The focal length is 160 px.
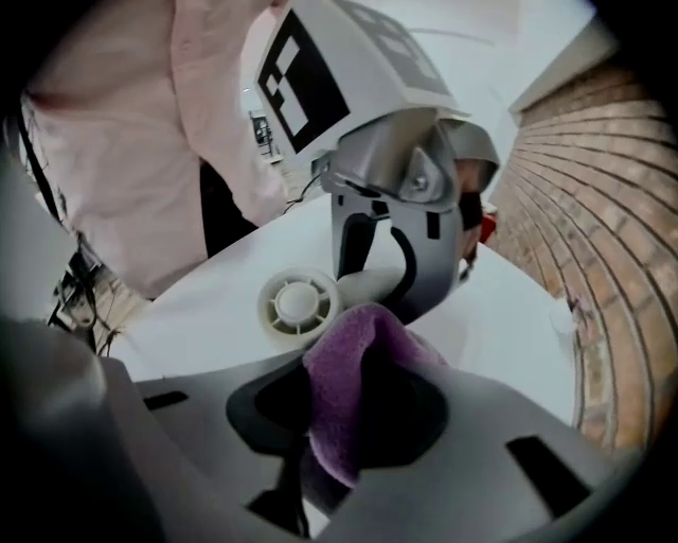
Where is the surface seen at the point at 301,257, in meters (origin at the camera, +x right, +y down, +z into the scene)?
(-0.049, -0.013, 0.205)

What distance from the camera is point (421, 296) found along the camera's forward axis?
103 mm

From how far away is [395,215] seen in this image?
0.327 feet

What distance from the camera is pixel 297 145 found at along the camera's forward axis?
0.089 meters

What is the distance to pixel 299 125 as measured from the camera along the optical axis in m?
0.075

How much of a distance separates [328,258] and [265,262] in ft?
0.270

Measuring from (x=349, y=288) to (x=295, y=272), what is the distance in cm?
4.9

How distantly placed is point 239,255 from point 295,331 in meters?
0.148

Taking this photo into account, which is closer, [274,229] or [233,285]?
[233,285]

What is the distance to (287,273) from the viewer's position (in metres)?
0.136

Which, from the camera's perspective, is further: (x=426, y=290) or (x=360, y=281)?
(x=360, y=281)

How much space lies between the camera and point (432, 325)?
0.156m

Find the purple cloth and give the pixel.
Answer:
[355, 362]

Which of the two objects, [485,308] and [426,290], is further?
[485,308]

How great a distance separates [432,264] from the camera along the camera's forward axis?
0.091m

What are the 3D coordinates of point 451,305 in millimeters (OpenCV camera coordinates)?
(140, 48, 171)

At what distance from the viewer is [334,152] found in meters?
0.074

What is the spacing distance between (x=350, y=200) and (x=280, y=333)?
0.116 meters
